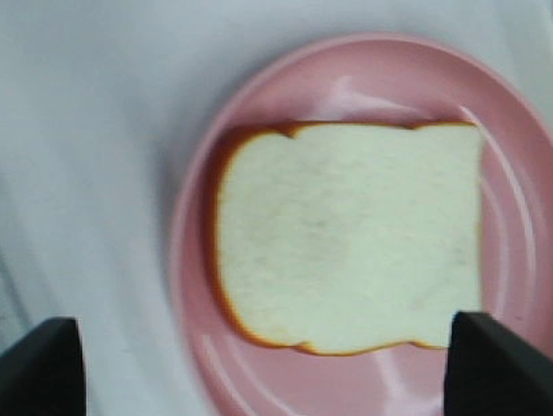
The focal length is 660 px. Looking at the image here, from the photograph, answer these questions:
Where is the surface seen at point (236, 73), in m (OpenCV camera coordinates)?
(-0.018, -0.060, 0.297)

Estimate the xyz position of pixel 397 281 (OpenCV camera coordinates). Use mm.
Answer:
(54, 33, 299)

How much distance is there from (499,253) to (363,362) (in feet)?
0.30

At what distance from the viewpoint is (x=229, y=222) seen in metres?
0.27

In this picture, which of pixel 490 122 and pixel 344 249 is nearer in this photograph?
pixel 344 249

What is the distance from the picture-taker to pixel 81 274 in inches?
10.91

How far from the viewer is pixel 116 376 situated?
0.28 meters

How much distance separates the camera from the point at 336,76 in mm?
301

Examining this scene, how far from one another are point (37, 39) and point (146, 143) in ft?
0.20

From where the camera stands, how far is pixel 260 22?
0.30 metres

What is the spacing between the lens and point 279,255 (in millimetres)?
281

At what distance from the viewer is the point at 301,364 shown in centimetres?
31.0

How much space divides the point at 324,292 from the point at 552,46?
0.19 meters

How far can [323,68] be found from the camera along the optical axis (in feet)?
0.96

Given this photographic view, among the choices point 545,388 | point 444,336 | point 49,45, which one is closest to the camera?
point 545,388

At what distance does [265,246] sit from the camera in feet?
0.91

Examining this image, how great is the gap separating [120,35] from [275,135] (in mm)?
78

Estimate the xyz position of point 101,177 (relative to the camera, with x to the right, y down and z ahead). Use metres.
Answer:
(-0.073, -0.013, 0.278)

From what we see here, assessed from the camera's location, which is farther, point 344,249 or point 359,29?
point 359,29

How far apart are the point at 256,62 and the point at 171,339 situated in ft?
0.42

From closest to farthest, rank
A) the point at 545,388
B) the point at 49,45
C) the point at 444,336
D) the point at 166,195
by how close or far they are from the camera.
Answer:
the point at 545,388, the point at 49,45, the point at 166,195, the point at 444,336

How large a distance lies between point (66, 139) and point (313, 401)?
0.530 feet

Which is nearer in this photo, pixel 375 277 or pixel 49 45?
pixel 49 45
